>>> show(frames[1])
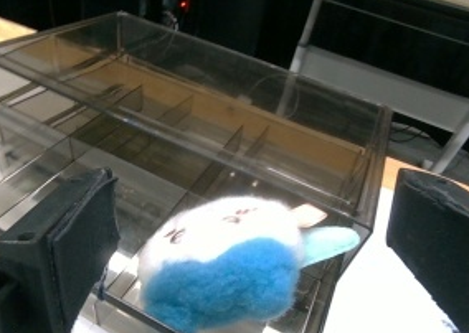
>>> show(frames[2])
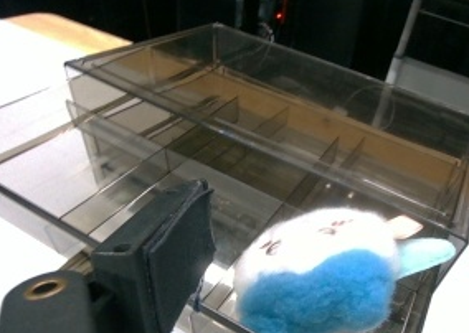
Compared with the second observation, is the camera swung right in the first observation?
Yes
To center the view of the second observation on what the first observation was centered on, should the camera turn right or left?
Right
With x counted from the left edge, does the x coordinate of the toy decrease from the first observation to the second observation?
No
